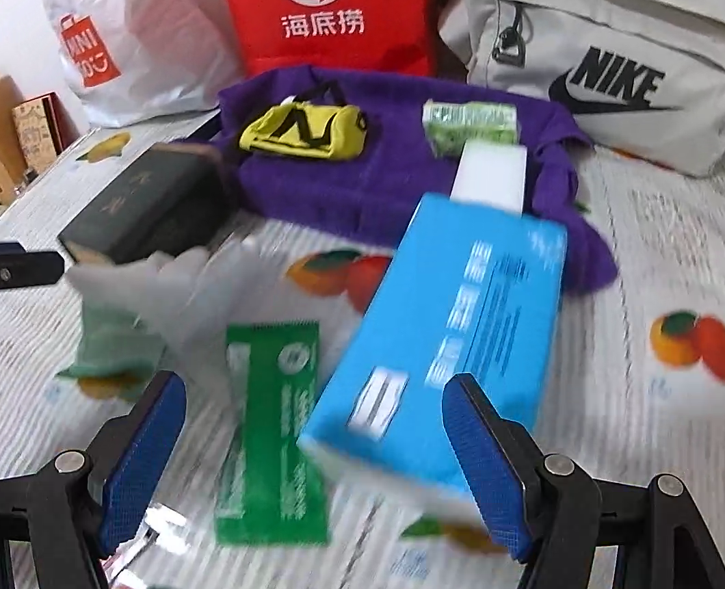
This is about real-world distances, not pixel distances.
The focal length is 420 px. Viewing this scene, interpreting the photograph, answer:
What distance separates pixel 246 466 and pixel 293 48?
0.44 metres

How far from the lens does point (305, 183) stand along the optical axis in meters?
0.29

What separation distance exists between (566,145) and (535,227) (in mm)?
214

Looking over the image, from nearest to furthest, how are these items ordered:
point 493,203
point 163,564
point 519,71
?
point 163,564, point 493,203, point 519,71

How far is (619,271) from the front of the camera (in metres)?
0.26

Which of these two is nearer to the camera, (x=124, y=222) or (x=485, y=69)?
(x=124, y=222)

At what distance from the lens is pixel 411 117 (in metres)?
0.40

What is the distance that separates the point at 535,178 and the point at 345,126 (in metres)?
0.17

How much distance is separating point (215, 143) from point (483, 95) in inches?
10.66

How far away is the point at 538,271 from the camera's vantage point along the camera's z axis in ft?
0.63

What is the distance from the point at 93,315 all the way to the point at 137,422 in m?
0.19

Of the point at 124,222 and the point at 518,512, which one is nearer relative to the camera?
the point at 518,512

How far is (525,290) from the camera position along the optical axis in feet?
0.61

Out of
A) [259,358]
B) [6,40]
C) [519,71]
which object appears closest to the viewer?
[259,358]

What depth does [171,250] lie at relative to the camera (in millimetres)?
272

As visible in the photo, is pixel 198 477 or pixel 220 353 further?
pixel 220 353

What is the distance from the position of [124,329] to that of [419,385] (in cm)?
18.1

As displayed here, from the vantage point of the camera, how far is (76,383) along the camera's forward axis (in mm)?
235

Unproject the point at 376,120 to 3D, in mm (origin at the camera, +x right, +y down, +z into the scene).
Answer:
(17, -176, 402)

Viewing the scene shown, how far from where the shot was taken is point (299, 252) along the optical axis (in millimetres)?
297

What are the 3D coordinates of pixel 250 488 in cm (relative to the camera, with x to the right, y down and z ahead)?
(-5.3, 9.8, 18.9)

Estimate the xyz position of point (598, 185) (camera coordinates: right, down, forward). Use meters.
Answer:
(0.210, -0.091, 0.320)

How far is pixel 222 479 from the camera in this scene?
7.70 inches
